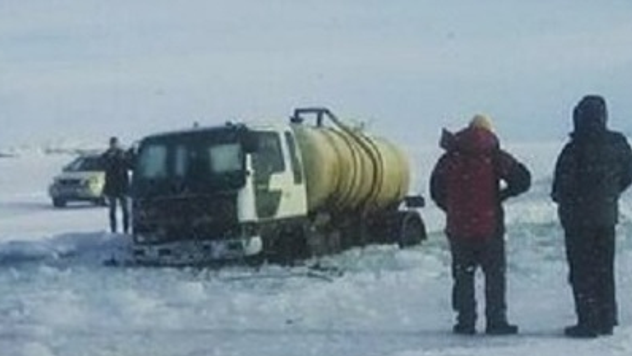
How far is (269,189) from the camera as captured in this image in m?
21.5

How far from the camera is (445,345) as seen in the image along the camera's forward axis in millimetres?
11829

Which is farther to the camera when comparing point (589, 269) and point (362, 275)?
point (362, 275)

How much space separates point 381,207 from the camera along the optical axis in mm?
25995

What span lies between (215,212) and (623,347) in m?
10.8

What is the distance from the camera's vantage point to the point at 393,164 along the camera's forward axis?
2684 cm

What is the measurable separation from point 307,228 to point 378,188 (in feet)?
11.9

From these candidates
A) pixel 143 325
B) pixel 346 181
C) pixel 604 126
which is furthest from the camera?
pixel 346 181

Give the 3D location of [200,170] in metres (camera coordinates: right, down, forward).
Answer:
(-1.68, -0.10, 21.55)

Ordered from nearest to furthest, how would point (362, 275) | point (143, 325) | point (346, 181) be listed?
1. point (143, 325)
2. point (362, 275)
3. point (346, 181)

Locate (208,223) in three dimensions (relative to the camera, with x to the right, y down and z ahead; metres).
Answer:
(-1.55, 0.65, 21.30)

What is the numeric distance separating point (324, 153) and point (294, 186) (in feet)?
3.82

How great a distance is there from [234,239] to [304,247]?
1480 mm

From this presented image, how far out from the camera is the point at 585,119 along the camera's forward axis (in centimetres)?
1169

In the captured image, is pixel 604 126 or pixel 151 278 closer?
pixel 604 126

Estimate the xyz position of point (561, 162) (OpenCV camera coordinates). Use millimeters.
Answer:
(1967, -121, 11871)

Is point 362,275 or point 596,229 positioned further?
point 362,275

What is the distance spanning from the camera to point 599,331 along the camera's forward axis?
39.2 feet

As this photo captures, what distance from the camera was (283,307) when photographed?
1551 cm

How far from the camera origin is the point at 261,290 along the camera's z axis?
17.8 meters

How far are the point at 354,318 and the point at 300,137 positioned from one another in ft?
29.4

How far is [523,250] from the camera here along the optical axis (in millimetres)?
23009

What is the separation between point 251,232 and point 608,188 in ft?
32.8
